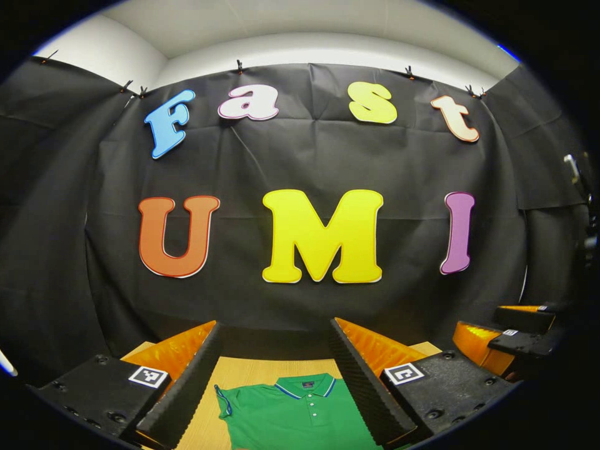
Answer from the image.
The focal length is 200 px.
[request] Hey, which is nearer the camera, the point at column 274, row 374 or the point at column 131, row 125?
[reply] point at column 274, row 374
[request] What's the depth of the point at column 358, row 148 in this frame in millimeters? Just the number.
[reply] 548
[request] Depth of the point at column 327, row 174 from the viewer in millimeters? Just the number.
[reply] 530
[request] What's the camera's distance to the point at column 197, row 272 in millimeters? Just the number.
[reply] 479
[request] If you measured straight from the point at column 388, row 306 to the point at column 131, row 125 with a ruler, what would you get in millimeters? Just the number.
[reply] 1170
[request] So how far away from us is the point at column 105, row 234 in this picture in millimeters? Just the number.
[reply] 442
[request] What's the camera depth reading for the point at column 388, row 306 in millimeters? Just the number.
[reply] 504
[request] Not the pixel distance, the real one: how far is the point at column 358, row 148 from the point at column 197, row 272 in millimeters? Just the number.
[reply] 617
